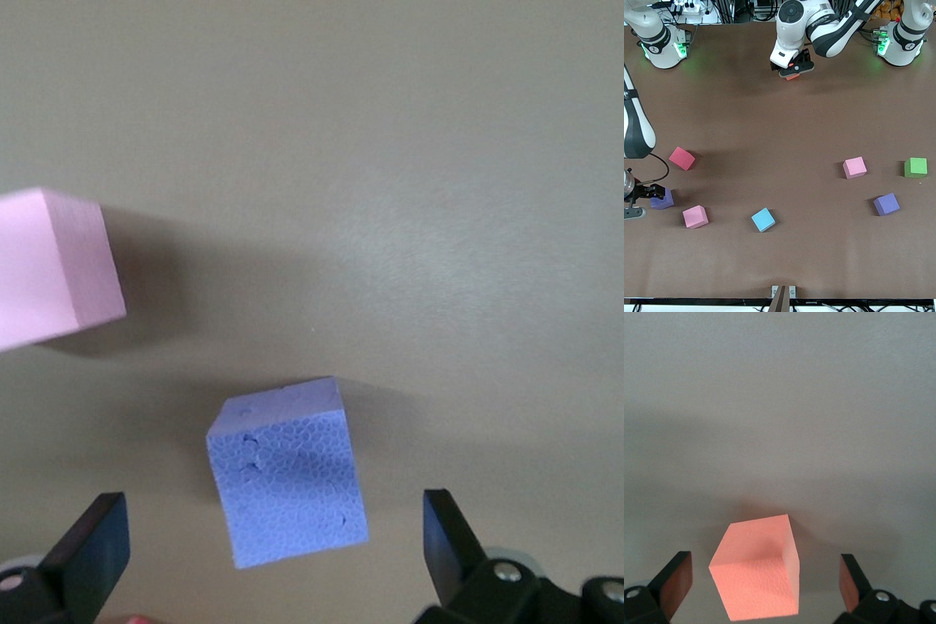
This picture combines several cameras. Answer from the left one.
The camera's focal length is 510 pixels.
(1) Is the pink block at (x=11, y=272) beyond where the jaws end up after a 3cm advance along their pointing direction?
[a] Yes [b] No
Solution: a
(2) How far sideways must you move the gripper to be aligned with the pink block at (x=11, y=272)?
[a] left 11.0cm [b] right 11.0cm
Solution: a
